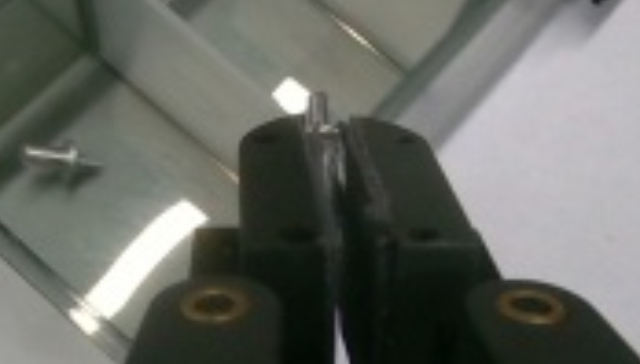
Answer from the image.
ok so the point at (x=285, y=82) and the point at (x=468, y=321), which one is further away from the camera in this shot
Answer: The point at (x=285, y=82).
I need the depth offset of the point at (x=90, y=5) relative to the point at (x=189, y=358), please. Give it in millimetres.
Answer: 96 millimeters.
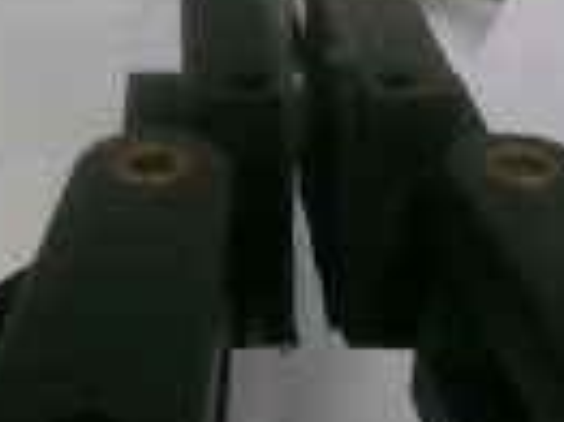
ok so the point at (x=492, y=226) and the point at (x=462, y=32), which one is further away from the camera in this shot
Answer: The point at (x=462, y=32).
I need the depth offset of the point at (x=2, y=36) relative to the point at (x=523, y=152), please. Give it in millimetres.
Answer: 35 millimeters.
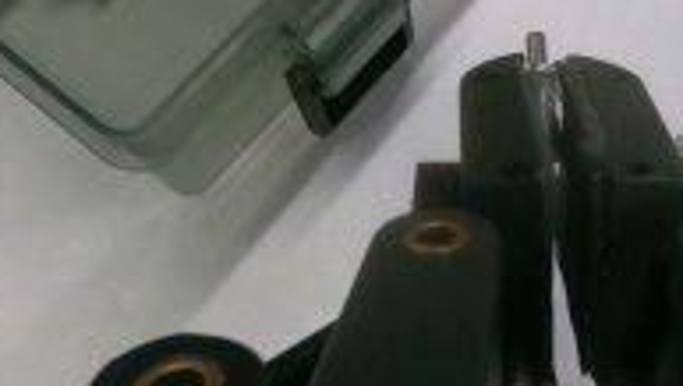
ok so the point at (x=621, y=171) and the point at (x=327, y=260), which one is further away from the camera in this shot
Answer: The point at (x=327, y=260).
I need the depth offset of the point at (x=189, y=320) relative to the point at (x=345, y=320), please. Give it in millimetres.
Answer: 78 millimeters.
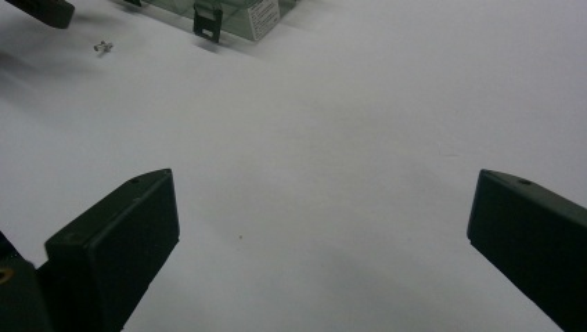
ok so the point at (x=410, y=32) and the point at (x=418, y=267), which one is further away from the camera in this shot
Answer: The point at (x=410, y=32).
